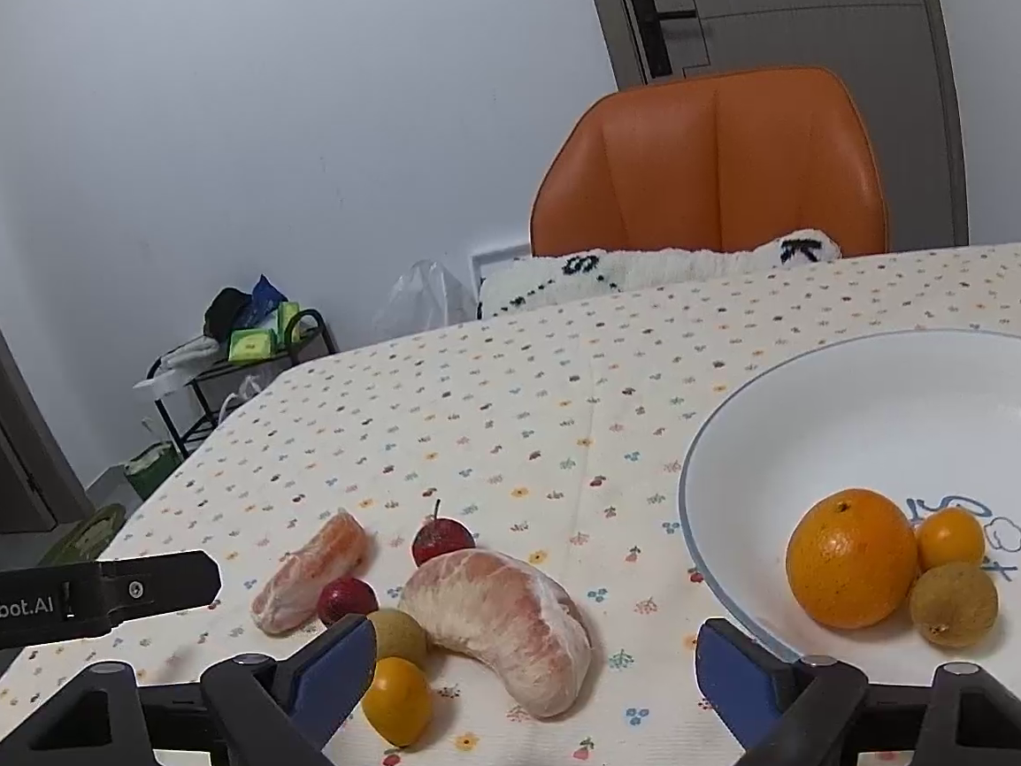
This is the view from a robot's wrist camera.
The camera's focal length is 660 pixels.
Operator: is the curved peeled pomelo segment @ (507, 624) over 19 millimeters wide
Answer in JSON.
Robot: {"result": true}
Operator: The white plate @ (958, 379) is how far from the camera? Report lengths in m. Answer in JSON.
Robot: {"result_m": 0.245}
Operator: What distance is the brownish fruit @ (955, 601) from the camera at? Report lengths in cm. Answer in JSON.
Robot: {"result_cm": 15.5}
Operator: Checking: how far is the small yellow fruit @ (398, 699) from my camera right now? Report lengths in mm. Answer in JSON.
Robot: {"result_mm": 194}
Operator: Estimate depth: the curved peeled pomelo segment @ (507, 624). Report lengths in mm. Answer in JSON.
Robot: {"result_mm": 217}
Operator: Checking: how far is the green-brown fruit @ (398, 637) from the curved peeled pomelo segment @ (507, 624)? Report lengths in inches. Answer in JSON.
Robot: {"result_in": 1.5}
